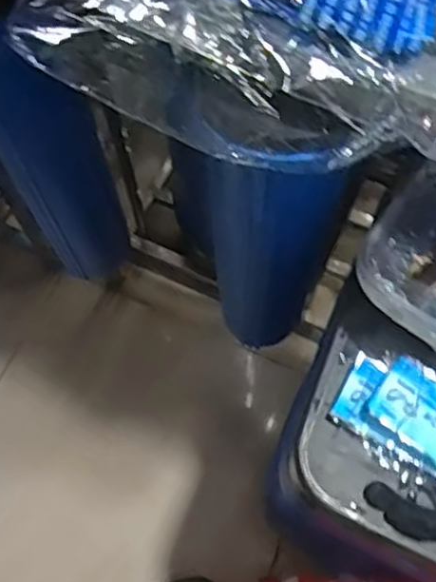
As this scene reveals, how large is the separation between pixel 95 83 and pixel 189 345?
109.5cm

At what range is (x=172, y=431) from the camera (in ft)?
4.300

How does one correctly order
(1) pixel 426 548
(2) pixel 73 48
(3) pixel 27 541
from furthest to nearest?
(3) pixel 27 541 → (1) pixel 426 548 → (2) pixel 73 48

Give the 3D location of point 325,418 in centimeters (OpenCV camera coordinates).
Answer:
(7.9, 9.3, 51.8)

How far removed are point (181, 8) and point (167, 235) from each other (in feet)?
3.563

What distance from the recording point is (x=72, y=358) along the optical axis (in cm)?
135.3

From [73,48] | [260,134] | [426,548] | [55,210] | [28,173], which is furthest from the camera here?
[55,210]

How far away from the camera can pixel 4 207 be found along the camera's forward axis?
1.397 metres

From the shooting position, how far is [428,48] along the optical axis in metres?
0.332

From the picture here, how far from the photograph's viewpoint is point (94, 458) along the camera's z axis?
1.315 meters

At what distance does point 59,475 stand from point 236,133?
1.091 meters

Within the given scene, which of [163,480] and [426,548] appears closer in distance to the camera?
[426,548]

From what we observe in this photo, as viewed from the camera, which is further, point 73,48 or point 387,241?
point 387,241

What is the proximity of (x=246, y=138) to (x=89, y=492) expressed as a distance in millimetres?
1078

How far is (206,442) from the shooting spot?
129.9 cm

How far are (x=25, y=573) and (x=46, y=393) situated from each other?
30.6cm

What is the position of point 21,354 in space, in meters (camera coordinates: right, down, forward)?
(-0.378, 0.119, 1.334)

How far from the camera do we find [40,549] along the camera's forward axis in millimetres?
1247

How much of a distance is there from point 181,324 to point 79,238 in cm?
56.0

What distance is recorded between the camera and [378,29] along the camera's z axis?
32.5cm

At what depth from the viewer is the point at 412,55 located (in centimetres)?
32.8

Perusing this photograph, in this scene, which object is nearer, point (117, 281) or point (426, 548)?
point (426, 548)

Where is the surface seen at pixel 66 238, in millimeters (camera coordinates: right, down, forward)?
(-188, -66, 843)
